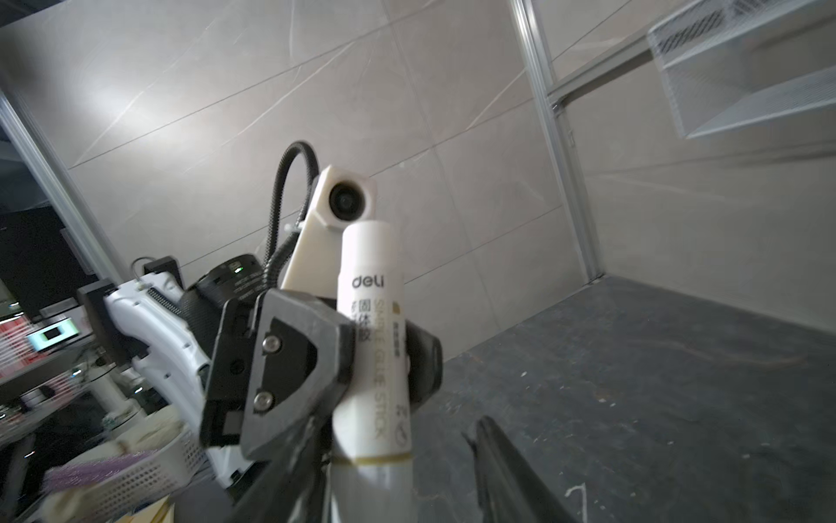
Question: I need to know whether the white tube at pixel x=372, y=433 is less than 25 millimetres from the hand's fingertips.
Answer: Yes.

